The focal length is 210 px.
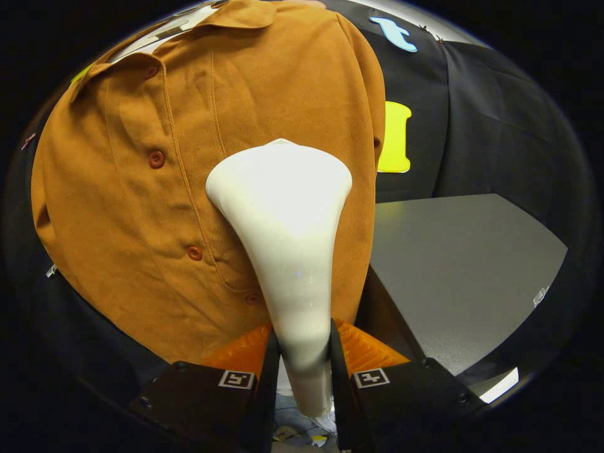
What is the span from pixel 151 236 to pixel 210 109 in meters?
0.134

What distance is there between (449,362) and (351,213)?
17.8cm

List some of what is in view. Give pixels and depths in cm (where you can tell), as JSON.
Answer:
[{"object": "white garment steamer", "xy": [282, 214]}, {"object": "grey tabletop", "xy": [464, 264], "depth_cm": 19.9}, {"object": "brown button-up shirt", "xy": [161, 163], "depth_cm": 12.6}]

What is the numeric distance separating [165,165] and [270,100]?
0.098 meters

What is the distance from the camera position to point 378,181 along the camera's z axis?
0.742m

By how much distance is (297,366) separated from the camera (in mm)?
103

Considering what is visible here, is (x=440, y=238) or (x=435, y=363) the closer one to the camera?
(x=435, y=363)

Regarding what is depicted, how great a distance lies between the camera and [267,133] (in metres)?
0.139

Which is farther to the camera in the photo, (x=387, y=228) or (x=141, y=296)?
(x=387, y=228)

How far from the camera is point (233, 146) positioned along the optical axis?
0.451 ft

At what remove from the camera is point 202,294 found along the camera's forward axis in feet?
0.604

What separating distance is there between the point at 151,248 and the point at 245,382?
16.3cm

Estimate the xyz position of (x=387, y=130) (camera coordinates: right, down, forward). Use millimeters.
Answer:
(308, -404, 626)

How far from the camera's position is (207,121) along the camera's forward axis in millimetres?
123

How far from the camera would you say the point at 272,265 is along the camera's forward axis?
0.112m

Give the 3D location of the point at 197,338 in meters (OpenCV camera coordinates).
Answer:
(-0.143, 0.170, 0.211)

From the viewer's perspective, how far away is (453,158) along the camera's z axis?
2.334 feet

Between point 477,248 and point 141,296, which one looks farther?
point 477,248
